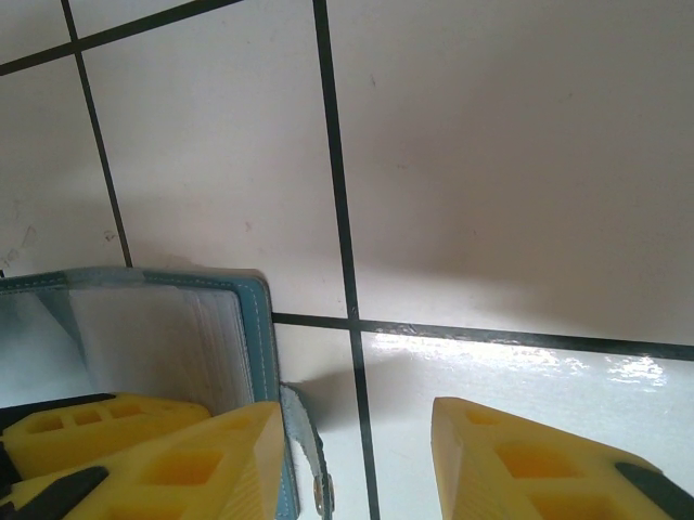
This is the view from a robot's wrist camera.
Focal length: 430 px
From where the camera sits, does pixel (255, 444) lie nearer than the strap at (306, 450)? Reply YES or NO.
YES.

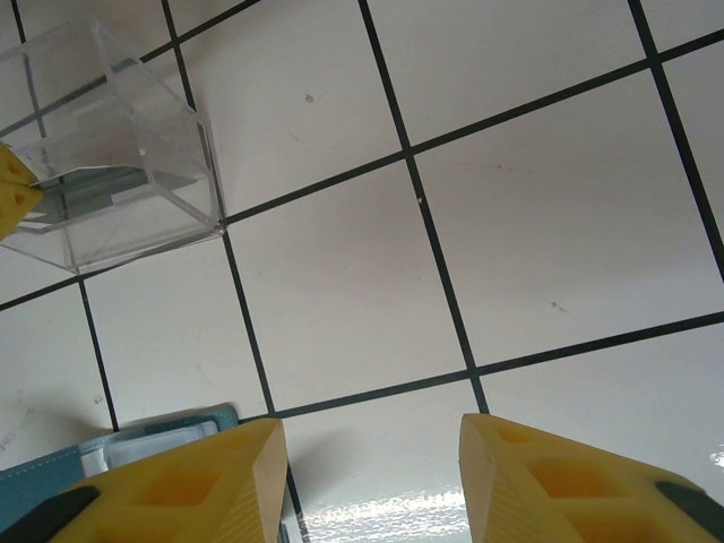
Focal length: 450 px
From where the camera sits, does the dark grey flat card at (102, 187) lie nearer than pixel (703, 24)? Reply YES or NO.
NO.

